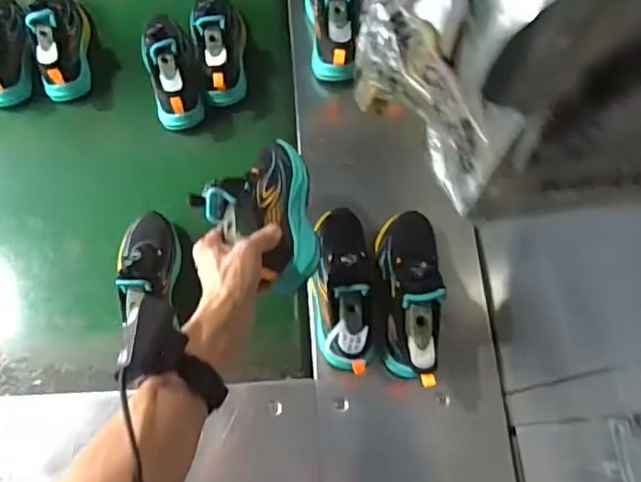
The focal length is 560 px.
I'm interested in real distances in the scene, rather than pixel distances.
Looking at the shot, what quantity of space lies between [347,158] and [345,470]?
450mm

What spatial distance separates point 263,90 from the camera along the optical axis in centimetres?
89.6

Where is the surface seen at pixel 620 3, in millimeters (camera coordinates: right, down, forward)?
(93, -74, 184)

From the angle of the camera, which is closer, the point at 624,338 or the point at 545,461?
the point at 624,338

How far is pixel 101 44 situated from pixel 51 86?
4.90 inches

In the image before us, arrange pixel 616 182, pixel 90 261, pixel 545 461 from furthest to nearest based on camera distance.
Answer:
pixel 90 261
pixel 545 461
pixel 616 182

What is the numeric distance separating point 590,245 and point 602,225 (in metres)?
0.025

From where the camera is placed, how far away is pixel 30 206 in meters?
0.828

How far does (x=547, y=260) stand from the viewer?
611 mm

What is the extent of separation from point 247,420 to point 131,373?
13.28 inches

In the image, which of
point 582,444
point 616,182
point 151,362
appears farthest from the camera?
point 582,444

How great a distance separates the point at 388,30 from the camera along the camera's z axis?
0.384 metres

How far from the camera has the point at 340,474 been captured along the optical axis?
70.2 centimetres

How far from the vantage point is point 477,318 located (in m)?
0.762

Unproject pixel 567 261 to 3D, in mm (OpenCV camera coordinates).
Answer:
(239, 21, 564)

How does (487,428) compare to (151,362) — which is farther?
(487,428)

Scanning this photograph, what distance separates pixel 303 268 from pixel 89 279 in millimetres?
376

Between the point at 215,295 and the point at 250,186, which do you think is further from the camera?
the point at 250,186

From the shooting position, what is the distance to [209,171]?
2.800 ft

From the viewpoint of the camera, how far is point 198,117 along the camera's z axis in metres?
0.854

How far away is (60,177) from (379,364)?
0.553m

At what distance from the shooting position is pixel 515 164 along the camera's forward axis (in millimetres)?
275

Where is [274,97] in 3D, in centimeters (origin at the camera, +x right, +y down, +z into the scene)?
(-7.4, -22.4, 89.0)
